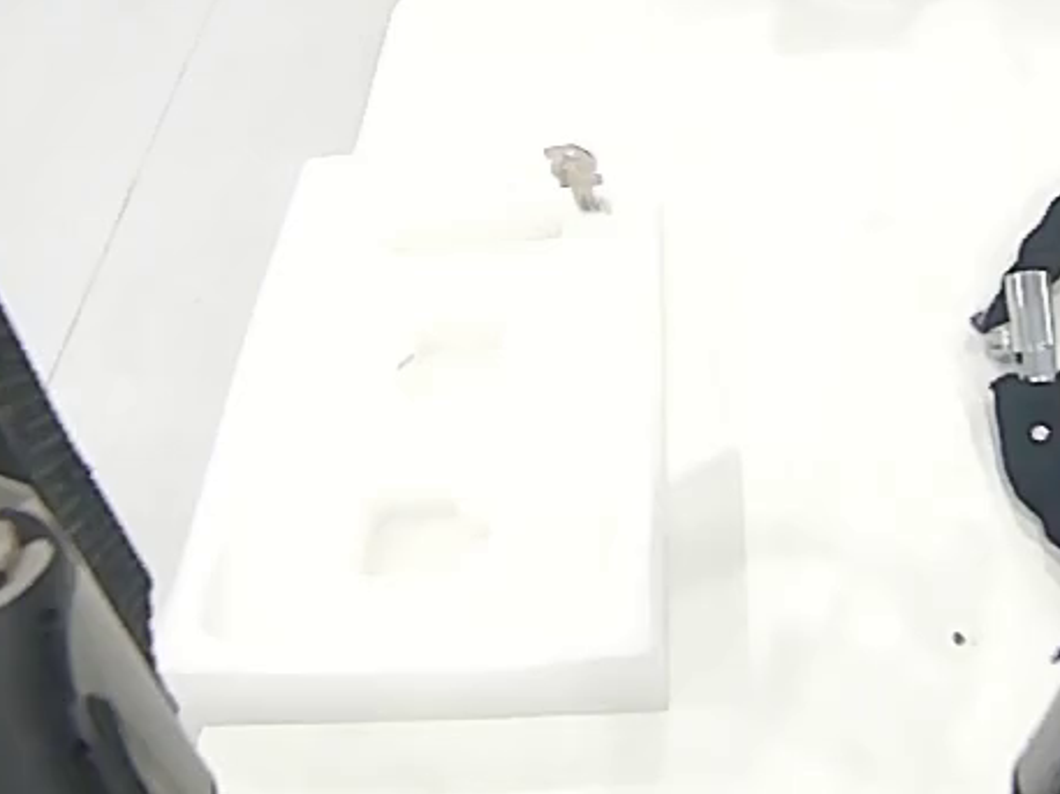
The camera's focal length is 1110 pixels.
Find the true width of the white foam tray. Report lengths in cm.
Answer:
About 20.2 cm
